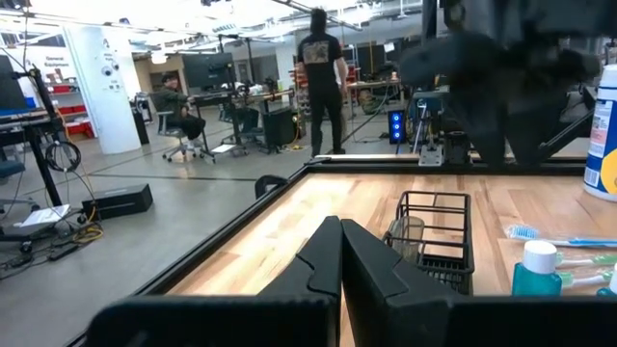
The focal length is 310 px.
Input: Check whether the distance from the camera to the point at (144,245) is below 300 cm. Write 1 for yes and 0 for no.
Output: 1
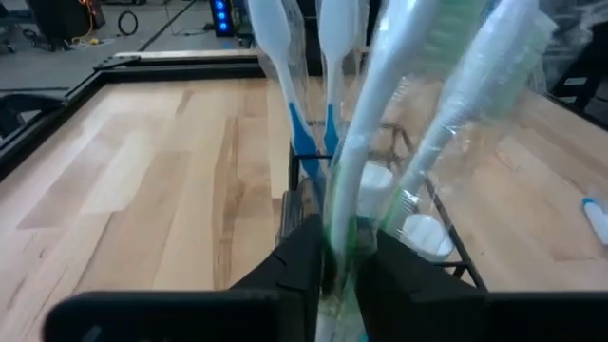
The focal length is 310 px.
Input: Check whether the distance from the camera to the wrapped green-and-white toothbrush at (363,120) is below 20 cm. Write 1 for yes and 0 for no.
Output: 1
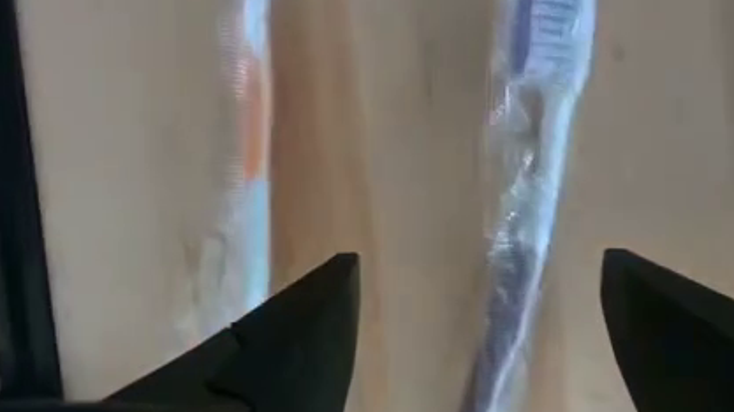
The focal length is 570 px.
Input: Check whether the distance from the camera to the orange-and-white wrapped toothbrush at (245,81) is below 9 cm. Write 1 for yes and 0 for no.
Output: 0
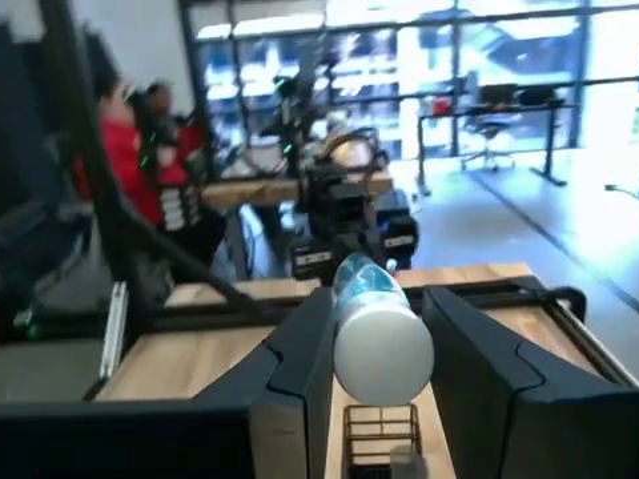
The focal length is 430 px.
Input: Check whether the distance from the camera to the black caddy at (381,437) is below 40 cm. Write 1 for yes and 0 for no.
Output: 0
